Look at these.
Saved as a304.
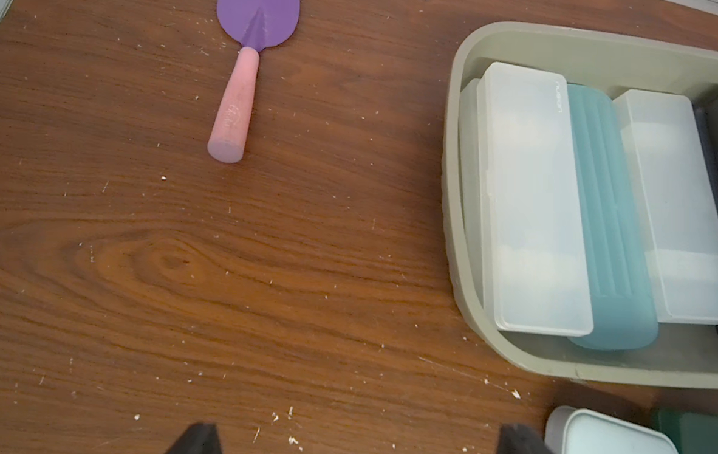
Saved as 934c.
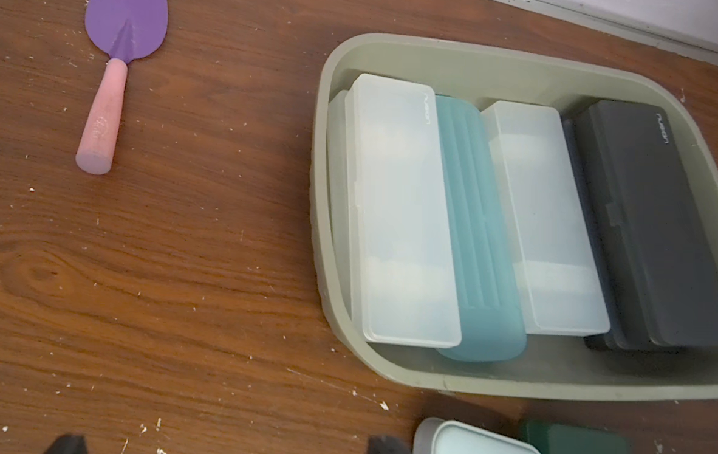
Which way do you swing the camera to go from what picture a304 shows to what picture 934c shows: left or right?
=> right
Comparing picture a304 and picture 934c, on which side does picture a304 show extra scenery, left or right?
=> left
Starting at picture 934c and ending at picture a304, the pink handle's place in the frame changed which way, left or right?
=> right
